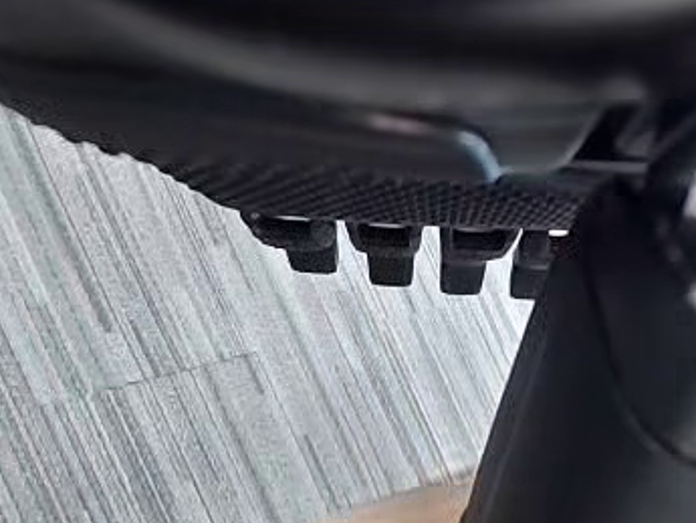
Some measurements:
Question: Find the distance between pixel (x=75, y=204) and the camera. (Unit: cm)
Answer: ~91.5 cm

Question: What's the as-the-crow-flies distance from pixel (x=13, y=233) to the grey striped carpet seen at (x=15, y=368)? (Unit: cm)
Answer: ~18.0 cm

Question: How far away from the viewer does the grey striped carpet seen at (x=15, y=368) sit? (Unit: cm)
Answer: ~76.5 cm

